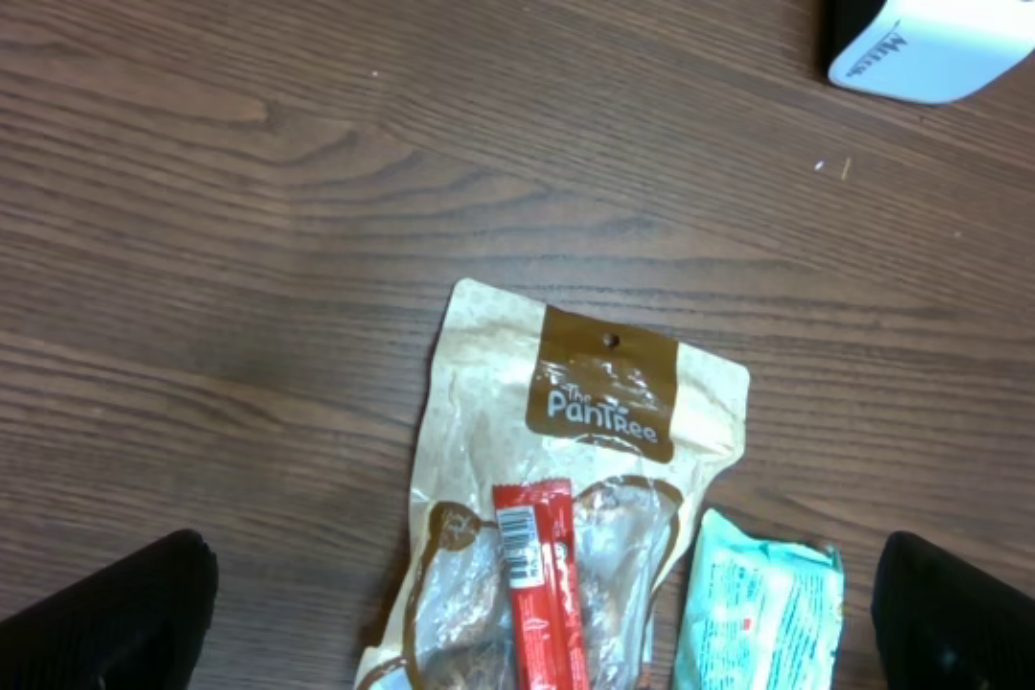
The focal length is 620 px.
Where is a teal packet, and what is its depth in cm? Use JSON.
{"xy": [767, 585], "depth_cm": 8.4}
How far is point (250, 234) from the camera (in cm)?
26.7
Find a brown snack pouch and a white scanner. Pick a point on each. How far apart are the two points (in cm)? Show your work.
Brown snack pouch: at (575, 399), depth ~ 27.3 cm
White scanner: at (928, 48), depth ~ 30.0 cm
Gap in the image plane ~ 24.2 cm
Depth gap = 30.0 - 27.3 = 2.7 cm
Total distance = sqrt(gap in the image plane**2 + depth gap**2) = sqrt(24.2**2 + 2.7**2) = 24.4 cm
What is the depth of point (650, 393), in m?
0.286
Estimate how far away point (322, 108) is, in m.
0.276
